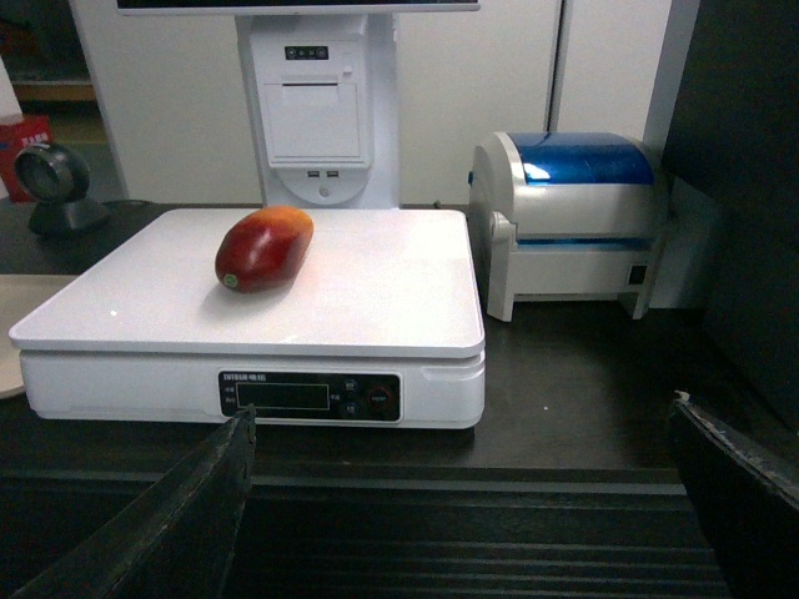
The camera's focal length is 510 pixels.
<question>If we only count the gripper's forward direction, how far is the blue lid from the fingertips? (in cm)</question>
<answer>38.9 cm</answer>
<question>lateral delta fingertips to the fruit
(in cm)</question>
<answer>12.2 cm to the left</answer>
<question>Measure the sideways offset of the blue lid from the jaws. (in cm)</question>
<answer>15.2 cm to the right</answer>
